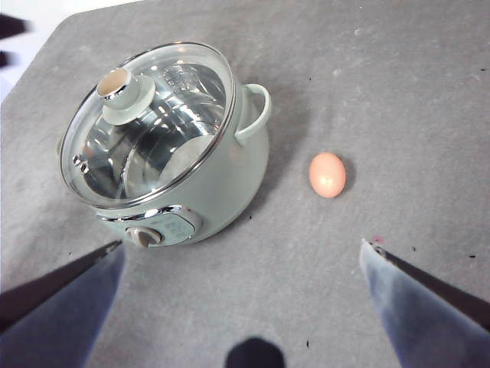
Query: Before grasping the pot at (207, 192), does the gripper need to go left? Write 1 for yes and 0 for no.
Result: 1
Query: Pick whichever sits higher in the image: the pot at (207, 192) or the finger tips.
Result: the pot at (207, 192)
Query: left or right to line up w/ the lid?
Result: left
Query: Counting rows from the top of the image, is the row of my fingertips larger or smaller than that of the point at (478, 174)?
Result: larger
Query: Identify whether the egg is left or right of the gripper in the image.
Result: right
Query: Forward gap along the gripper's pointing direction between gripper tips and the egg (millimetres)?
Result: 262mm
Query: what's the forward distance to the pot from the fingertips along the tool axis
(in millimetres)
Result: 231mm
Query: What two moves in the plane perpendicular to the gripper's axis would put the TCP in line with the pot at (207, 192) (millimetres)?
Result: 47mm to the left and 74mm down
